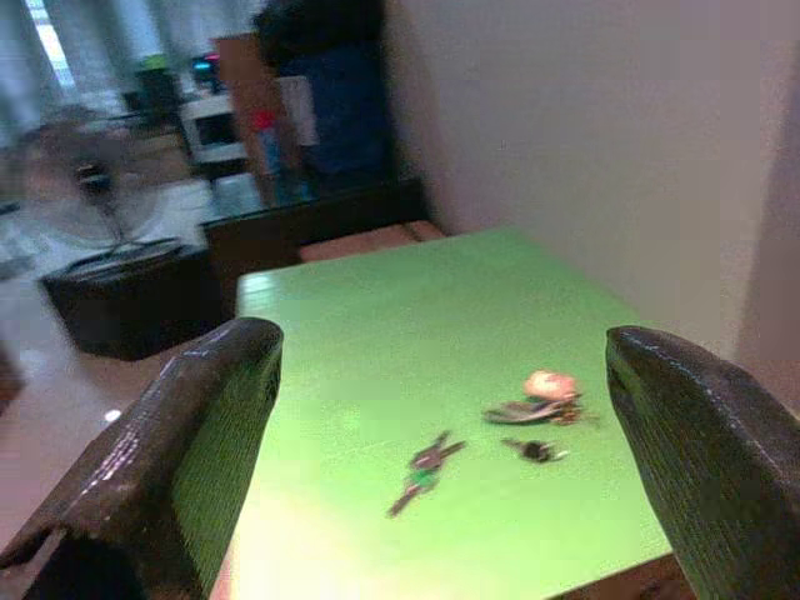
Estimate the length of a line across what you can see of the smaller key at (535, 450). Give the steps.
True size: about 4.2 cm
Edge pixels: (510, 446), (564, 456)
Size in pixels = sqrt((564 - 510)^2 + (456 - 446)^2) = 55 px
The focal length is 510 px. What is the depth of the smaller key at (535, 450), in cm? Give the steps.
Depth = focal length * true size / size in pixels = 510 * 4.2 / 55 = 38.9 cm
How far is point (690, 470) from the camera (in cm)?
7.5
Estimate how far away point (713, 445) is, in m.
0.07
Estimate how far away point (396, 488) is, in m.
0.39
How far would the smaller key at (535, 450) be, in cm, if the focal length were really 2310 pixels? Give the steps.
Depth = focal length * true size / size in pixels = 2310 * 4.2 / 55 = 176.4 cm
